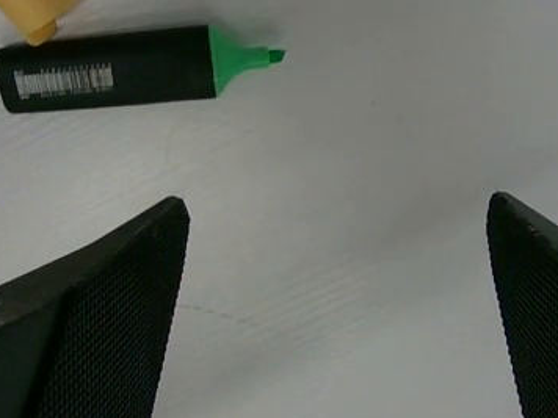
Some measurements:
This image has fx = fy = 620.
What lateral direction should the gripper take to retreat from the bright green cap located at (x=231, y=58)? right
Would the fingertips undershoot the bright green cap located at (x=231, y=58) if the gripper advanced 20 cm? nope
